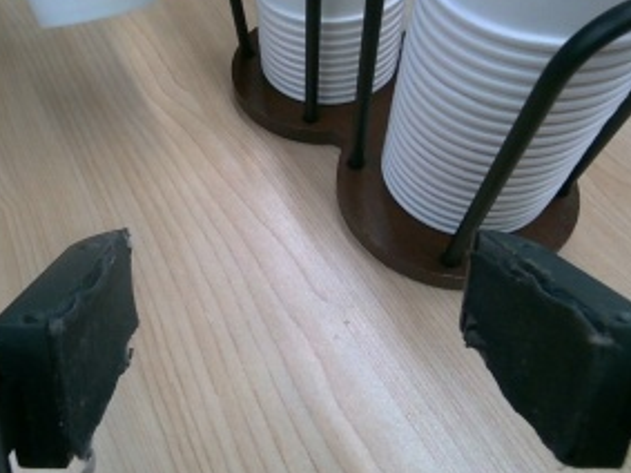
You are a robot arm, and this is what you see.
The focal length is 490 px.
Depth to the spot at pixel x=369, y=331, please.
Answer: 20.3cm
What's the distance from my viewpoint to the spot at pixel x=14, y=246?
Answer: 22.3cm
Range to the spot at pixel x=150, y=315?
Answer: 20.5cm
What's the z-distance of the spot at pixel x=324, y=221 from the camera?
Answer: 23.2cm
